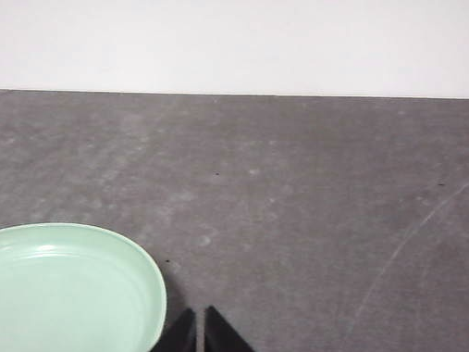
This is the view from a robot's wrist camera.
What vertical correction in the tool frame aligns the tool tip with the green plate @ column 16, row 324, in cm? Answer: down 9.6
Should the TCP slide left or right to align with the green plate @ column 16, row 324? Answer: left
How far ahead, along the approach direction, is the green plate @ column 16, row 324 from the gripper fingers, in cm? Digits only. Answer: 13.6
